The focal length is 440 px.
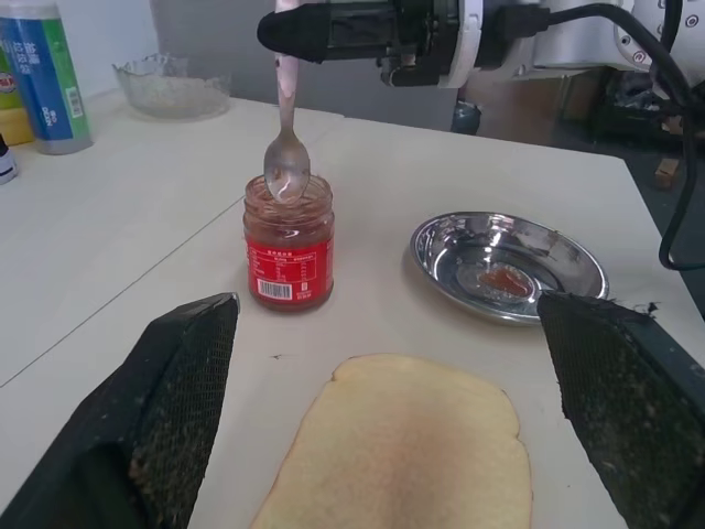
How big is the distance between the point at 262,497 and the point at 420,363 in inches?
4.07

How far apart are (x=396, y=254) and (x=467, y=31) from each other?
18.0 cm

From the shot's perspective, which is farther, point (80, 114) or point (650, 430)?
point (80, 114)

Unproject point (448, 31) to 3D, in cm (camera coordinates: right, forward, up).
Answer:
(4.8, 21.3, 11.7)

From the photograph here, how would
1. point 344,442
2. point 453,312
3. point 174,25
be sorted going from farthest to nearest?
point 174,25
point 453,312
point 344,442

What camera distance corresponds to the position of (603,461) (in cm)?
7.6

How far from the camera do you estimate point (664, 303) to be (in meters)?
0.317

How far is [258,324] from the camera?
0.921 feet

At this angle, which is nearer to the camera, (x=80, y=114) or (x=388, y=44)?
(x=388, y=44)

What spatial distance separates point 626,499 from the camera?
0.229 ft

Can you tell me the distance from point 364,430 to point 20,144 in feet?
1.811

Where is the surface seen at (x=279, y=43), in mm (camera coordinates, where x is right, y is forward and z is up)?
(-36, 215, 112)

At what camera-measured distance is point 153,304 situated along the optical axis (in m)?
0.291

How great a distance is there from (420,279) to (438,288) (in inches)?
1.72

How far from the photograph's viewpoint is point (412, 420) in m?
0.209

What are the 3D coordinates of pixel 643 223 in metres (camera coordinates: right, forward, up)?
(0.286, 0.422, 0.045)

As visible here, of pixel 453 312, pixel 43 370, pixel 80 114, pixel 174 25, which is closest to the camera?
pixel 43 370

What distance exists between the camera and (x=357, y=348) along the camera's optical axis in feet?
0.872

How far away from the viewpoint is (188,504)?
0.070 meters

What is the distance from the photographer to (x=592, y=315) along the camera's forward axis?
7.7 cm

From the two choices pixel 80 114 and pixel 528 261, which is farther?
pixel 80 114

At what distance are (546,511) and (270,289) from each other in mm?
186

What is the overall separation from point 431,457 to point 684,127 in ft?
0.708
